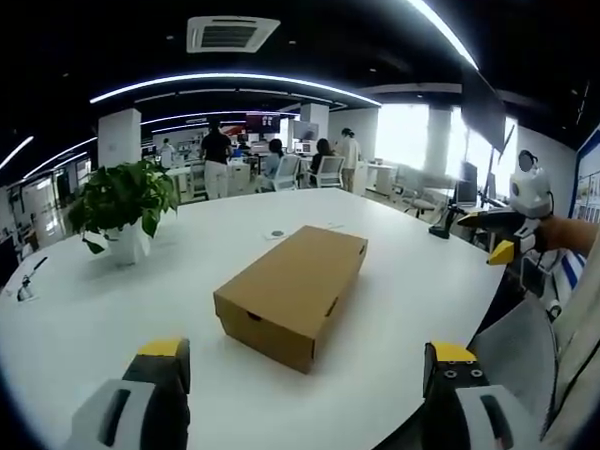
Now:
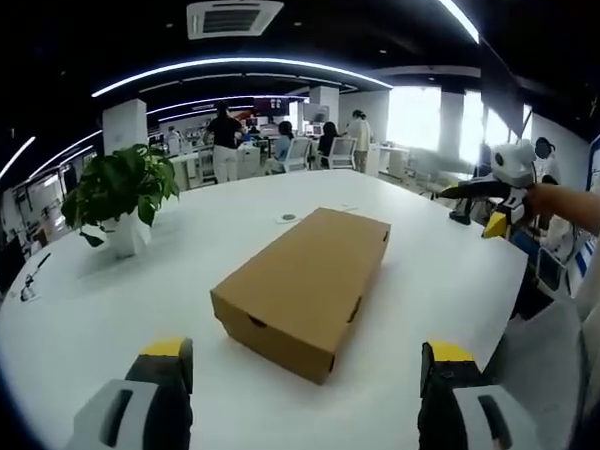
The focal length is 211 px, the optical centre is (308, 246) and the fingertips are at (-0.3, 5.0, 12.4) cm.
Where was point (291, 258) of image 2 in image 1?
[280, 268]
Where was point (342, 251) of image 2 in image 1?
[323, 262]
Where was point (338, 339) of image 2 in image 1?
[319, 329]
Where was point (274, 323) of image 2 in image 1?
[267, 316]
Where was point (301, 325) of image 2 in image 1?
[289, 318]
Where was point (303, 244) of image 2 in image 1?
[290, 257]
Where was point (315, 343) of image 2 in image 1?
[300, 331]
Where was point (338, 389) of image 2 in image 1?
[322, 378]
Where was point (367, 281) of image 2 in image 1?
[344, 286]
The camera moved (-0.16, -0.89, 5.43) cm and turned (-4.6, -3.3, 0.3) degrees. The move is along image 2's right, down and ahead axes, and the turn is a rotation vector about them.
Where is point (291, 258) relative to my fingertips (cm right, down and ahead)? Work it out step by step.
In image 1: (280, 268)
Lens distortion: small
With the camera's turn undone = (280, 268) rotated by (4.6, 3.3, -0.3) degrees = (292, 251)
Disparity in y = 251 - 258 = -7 px, too small to triangulate
Depth by eye ≈ 28.3 cm
Right of the camera = (x - centre x) * depth / focal length = (291 - 308) * 28.3 / 211 = -2.3 cm
Down from the camera = (y - centre y) * depth / focal length = (258 - 246) * 28.3 / 211 = 1.6 cm
Offset = (right, down, depth) - fingertips = (-2.3, 1.6, 28.3) - (-0.3, 5.0, 12.4) = (-2.0, -3.4, 15.9) cm
Between the fingers? no
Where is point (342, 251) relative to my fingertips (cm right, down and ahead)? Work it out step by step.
In image 1: (323, 262)
Lens distortion: small
With the camera's turn undone = (323, 262) rotated by (4.6, 3.3, -0.3) degrees = (335, 245)
Disparity in x = 335 - 342 = -7 px, too small to triangulate
Depth by eye ≈ 30.0 cm
Right of the camera = (x - centre x) * depth / focal length = (342 - 308) * 30.0 / 211 = 4.8 cm
Down from the camera = (y - centre y) * depth / focal length = (251 - 246) * 30.0 / 211 = 0.7 cm
Offset = (right, down, depth) - fingertips = (4.8, 0.7, 30.0) - (-0.3, 5.0, 12.4) = (5.1, -4.3, 17.6) cm
Between the fingers? no
